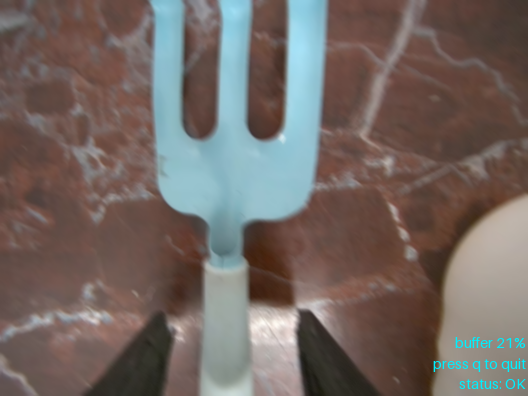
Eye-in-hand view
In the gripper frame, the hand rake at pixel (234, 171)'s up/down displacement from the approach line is 5.8 centimeters up.
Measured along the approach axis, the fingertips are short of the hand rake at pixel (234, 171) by 1.7 centimeters.
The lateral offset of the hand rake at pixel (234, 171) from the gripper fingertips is 0.1 centimeters to the right.
